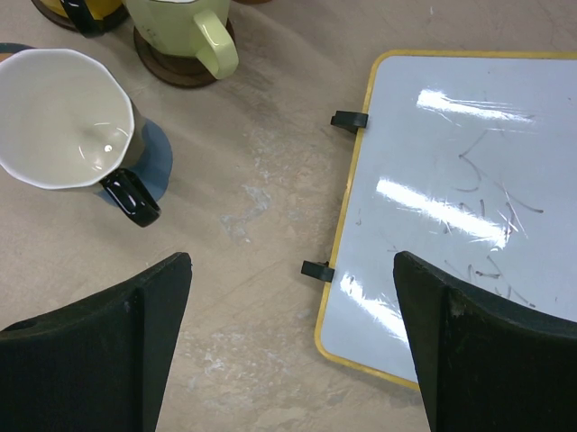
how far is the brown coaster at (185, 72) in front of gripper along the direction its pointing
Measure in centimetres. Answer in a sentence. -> Along where the gripper points, the separation between its tips and the brown coaster at (185, 72) is 22.8cm.
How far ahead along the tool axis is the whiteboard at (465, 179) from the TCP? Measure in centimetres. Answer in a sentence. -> The remaining forward travel before the fingers are even with the whiteboard at (465, 179) is 13.6cm.
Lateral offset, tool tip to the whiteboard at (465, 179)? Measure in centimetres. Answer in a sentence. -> The lateral move that lines the hand up with the whiteboard at (465, 179) is 14.8cm right.
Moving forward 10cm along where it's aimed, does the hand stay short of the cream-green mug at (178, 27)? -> Yes
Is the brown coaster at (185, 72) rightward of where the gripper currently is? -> No
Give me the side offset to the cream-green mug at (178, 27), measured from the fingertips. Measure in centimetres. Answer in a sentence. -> The TCP must translate sideways to align with the cream-green mug at (178, 27), by 7.9cm left.
